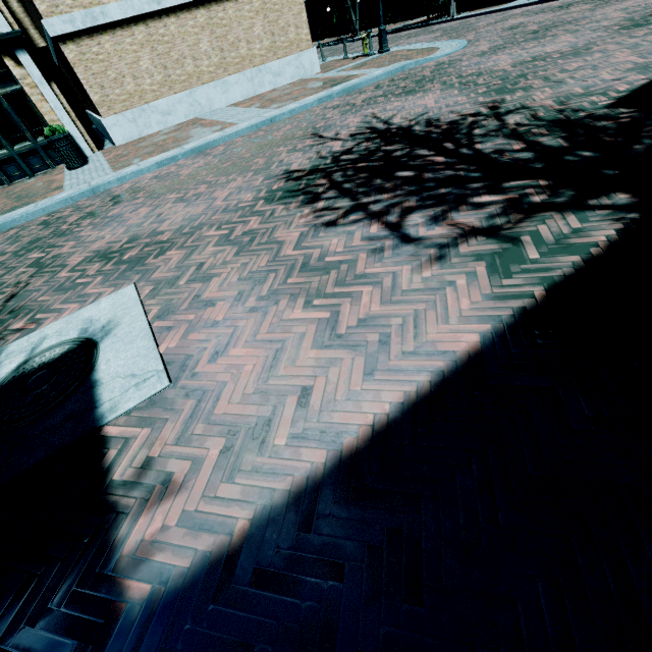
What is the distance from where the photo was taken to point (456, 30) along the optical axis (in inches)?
615

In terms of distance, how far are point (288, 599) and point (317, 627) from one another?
0.53 feet

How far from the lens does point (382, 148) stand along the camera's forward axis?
5.55 meters

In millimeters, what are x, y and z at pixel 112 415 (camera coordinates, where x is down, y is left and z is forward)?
(676, 1618, 2471)

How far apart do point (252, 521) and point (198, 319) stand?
6.51 ft

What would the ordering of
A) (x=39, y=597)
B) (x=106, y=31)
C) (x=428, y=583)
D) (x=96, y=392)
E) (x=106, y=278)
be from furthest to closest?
(x=106, y=31) → (x=106, y=278) → (x=96, y=392) → (x=39, y=597) → (x=428, y=583)

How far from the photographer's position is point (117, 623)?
152cm

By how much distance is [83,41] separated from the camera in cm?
1057

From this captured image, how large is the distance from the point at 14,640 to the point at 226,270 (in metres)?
3.05

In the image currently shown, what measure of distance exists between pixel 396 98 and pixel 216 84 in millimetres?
8784

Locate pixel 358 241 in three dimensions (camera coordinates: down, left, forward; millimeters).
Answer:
(-905, -345, 3510)

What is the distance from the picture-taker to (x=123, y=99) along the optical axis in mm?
11758

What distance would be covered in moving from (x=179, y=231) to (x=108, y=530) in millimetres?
4094

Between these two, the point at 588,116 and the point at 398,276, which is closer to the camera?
the point at 398,276

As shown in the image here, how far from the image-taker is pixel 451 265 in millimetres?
2869

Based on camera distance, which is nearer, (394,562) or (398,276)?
(394,562)

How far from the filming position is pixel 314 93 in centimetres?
1073

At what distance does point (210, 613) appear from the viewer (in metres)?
1.47

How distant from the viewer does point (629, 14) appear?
905 cm

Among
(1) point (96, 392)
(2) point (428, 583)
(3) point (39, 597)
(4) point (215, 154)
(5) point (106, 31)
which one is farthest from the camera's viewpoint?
(5) point (106, 31)

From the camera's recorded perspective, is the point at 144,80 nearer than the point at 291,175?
No

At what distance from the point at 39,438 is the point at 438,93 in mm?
9250

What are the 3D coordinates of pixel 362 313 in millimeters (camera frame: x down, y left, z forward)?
(-105, -297, 2678)
